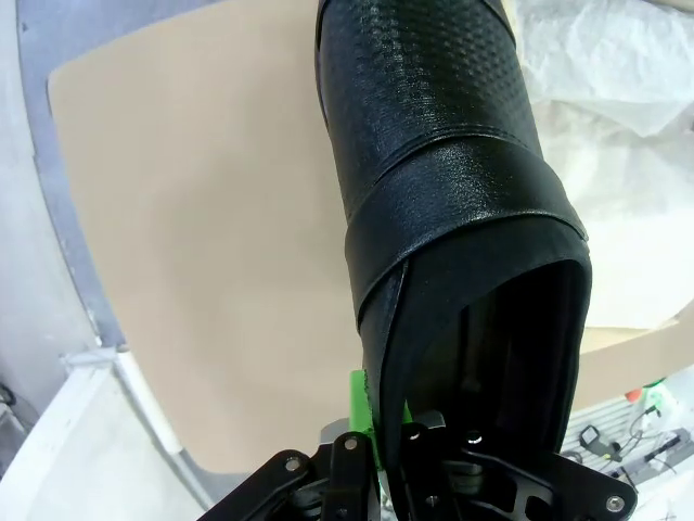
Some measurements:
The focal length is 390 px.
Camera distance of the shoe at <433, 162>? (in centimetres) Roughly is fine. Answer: 10 cm
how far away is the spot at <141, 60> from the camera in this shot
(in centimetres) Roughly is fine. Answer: 29 cm
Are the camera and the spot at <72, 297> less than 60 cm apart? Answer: No
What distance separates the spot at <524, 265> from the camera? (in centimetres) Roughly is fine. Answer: 9 cm
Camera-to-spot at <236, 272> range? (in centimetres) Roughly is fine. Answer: 40 cm
